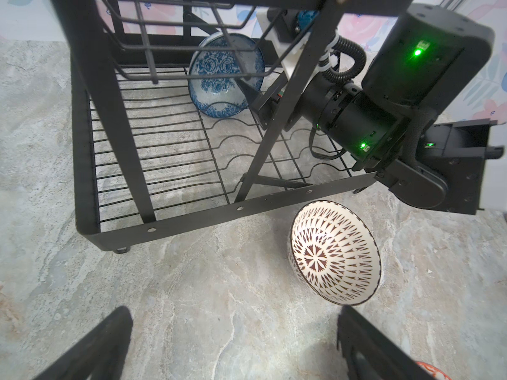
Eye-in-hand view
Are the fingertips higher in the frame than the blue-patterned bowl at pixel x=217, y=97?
No.

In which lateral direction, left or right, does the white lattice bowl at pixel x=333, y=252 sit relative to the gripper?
That's right.

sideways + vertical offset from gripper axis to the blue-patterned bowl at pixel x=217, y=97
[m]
It's 0.025 m to the left and 0.064 m up in the gripper's frame.

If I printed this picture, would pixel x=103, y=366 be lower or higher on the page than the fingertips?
Pixel x=103, y=366 is lower in the picture.

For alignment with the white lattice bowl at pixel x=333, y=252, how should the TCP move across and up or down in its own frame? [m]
In gripper coordinates, pointing the fingers straight at the white lattice bowl at pixel x=333, y=252 calls for a shift of 0.138 m to the right and 0.109 m down.

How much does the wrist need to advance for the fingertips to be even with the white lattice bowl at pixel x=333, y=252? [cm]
Approximately 16.4 cm.

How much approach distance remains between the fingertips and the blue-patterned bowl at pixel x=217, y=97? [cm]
That'd be 33.2 cm.

